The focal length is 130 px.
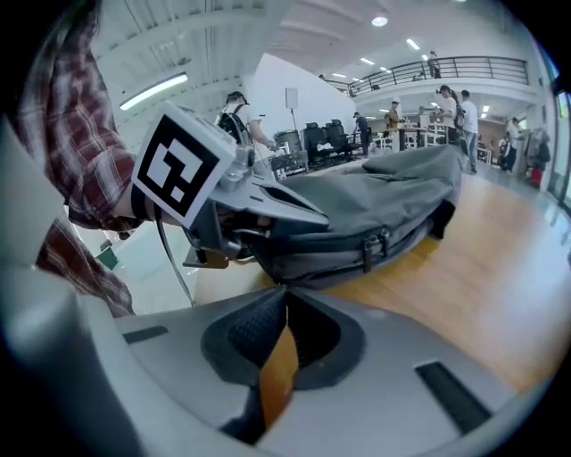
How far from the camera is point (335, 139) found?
9.407ft

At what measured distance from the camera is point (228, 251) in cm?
14.5

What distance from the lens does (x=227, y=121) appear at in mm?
960

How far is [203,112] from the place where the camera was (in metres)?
3.154

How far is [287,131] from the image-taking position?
2.795 metres
